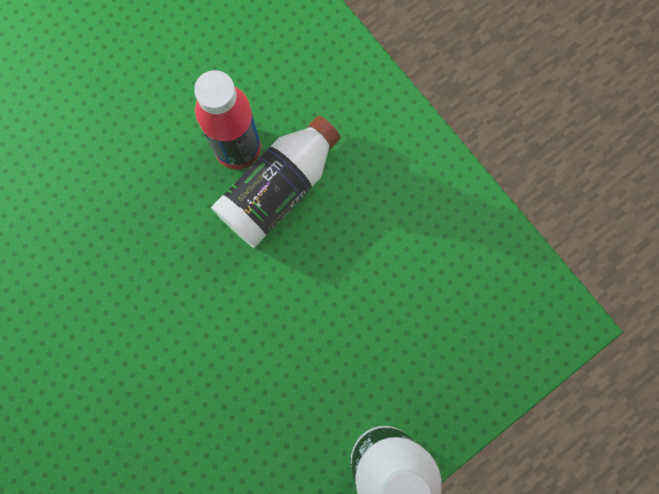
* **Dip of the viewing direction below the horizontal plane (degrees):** 79
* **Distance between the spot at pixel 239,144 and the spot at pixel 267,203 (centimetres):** 6
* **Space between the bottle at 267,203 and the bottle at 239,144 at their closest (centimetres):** 1
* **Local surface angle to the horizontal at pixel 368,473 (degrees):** 62
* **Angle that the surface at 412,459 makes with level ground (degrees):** 62
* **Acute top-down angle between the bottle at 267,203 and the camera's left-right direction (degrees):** 48
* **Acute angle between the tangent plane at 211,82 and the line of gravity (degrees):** 90
